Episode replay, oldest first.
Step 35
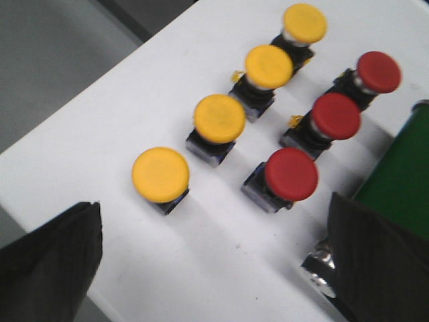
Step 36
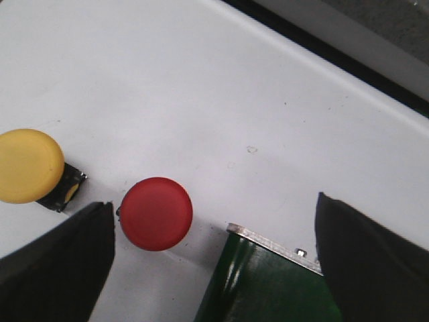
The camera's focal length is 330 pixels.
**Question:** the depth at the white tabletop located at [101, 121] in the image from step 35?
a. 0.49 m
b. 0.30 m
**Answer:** b.

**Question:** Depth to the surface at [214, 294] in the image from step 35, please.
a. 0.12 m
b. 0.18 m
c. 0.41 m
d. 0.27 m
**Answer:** d.

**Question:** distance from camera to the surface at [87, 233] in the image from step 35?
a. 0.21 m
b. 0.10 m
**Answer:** b.

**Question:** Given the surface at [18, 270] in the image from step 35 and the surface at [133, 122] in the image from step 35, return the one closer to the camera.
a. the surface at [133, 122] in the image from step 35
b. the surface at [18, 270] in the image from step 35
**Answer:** b.

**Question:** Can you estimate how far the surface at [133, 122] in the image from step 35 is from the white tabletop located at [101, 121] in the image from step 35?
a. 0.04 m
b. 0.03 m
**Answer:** b.

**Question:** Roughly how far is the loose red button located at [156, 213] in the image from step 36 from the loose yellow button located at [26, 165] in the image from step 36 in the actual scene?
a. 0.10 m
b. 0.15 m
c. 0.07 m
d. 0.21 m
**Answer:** c.

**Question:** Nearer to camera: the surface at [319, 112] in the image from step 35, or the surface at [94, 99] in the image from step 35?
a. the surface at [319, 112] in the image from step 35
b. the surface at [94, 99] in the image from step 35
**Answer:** a.

